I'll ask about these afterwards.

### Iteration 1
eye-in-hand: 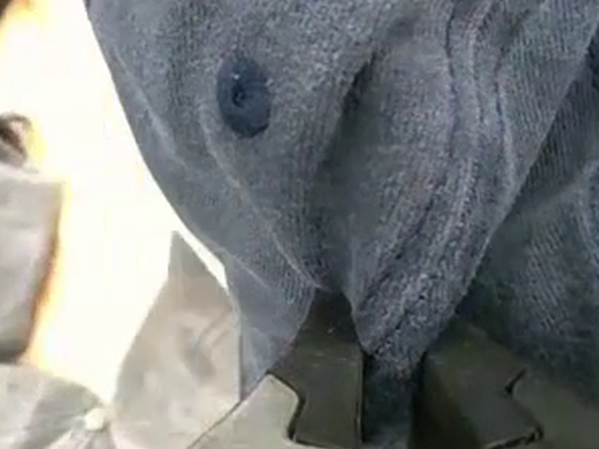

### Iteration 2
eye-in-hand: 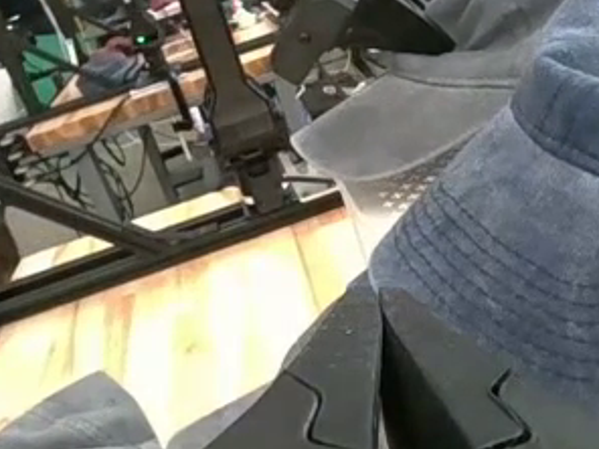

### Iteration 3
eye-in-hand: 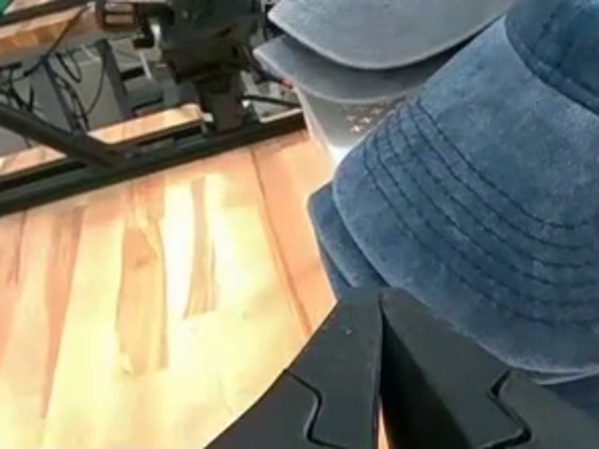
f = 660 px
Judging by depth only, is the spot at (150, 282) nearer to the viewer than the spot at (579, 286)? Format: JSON {"estimate": false}
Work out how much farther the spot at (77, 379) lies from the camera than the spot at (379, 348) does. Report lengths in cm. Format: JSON {"estimate_cm": 40.9}
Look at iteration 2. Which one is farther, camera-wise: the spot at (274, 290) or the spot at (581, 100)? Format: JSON {"estimate": "spot at (274, 290)"}
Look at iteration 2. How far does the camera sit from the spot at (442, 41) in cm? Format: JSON {"estimate_cm": 37.7}
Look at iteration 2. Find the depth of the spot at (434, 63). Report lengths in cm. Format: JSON {"estimate_cm": 37.0}
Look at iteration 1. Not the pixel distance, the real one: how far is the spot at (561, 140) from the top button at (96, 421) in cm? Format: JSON {"estimate_cm": 40.3}
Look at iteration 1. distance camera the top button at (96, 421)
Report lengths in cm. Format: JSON {"estimate_cm": 44.1}
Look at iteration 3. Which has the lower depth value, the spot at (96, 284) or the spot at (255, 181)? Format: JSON {"estimate": "spot at (96, 284)"}
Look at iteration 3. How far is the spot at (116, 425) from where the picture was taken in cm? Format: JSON {"estimate_cm": 44.3}
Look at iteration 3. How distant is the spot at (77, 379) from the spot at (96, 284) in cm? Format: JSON {"estimate_cm": 12.1}
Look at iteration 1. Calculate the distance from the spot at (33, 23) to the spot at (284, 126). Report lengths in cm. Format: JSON {"estimate_cm": 52.2}
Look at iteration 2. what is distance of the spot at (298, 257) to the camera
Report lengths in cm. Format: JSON {"estimate_cm": 71.0}
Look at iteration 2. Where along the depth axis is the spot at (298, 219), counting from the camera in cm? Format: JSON {"estimate_cm": 78.9}
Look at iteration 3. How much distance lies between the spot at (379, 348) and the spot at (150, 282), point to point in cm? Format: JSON {"estimate_cm": 51.4}
